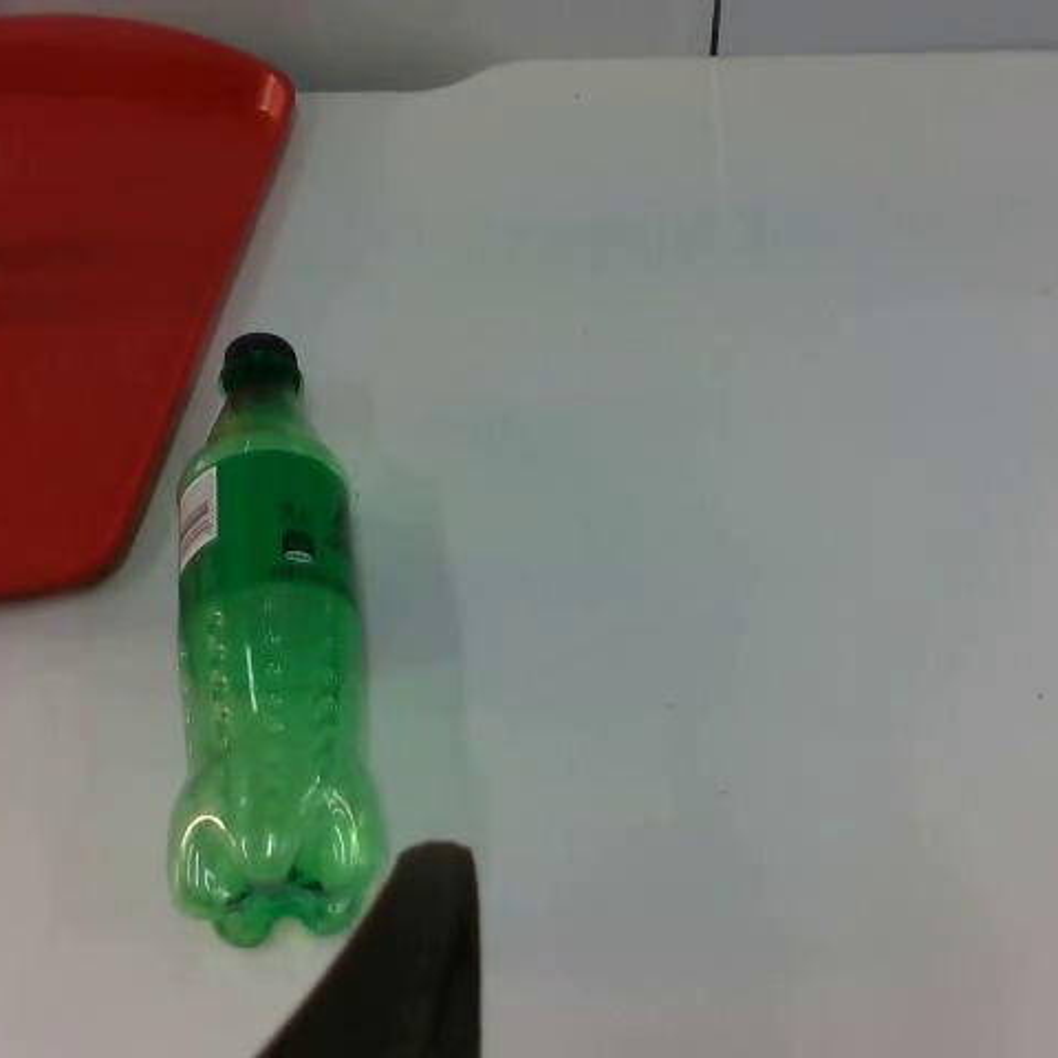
To put the red tray at <100, 153> where the bottle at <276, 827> is, should it go right or left in the photo?
Answer:
right
Moving the bottle so it sits at the red tray at <100, 153>: farther from the camera, or closer to the camera?
Answer:
farther
Do you think the bottle is too wide for the gripper fingers if they open to 13 centimetres? Return a boolean.
Answer:
false
The bottle won't move. To reach it, does the red tray at <100, 153> go up or down in the image?
Answer:
down
